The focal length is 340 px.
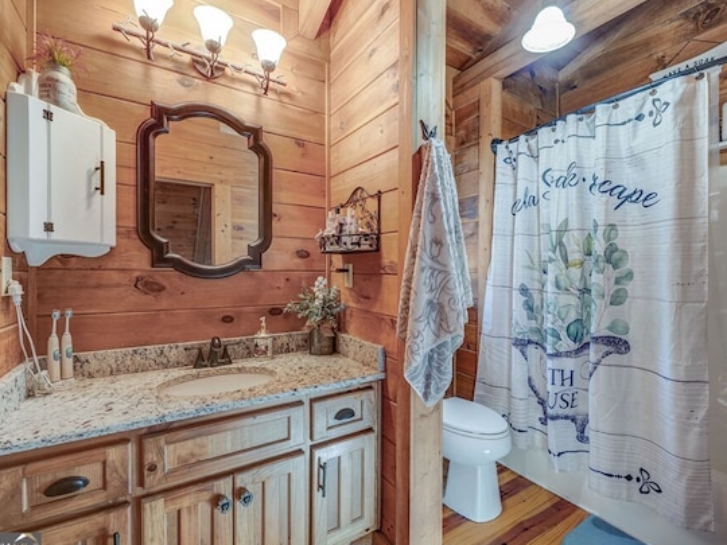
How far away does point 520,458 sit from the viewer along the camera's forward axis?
201 cm

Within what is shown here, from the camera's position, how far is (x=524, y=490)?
73.3 inches

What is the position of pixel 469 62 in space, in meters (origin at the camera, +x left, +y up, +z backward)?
(-0.78, 1.52, -2.42)

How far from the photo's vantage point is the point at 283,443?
1.26 metres

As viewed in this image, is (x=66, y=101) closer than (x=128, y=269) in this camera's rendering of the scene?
Yes

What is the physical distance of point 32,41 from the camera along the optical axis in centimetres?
138

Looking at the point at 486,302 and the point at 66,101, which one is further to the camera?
the point at 486,302

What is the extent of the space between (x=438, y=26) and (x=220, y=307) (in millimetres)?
1545

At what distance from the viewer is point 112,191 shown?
1.40 metres

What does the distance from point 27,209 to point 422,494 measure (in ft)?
5.53

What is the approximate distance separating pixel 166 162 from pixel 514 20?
2.32 metres

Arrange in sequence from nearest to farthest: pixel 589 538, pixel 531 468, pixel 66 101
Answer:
pixel 66 101 → pixel 589 538 → pixel 531 468

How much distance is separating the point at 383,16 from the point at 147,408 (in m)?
1.77

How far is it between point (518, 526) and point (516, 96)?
8.73 ft

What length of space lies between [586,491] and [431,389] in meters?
1.19

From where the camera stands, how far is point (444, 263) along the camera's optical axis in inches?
47.6

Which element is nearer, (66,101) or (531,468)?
(66,101)

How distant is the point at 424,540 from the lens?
1.32 m

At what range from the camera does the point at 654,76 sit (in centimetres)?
199

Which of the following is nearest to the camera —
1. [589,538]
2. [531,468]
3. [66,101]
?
[66,101]

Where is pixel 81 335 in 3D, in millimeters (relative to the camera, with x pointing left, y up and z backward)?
(1114, -252, -1441)

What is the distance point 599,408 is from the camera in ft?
4.89

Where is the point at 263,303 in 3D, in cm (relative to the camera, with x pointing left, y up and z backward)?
(50, -16, -178)
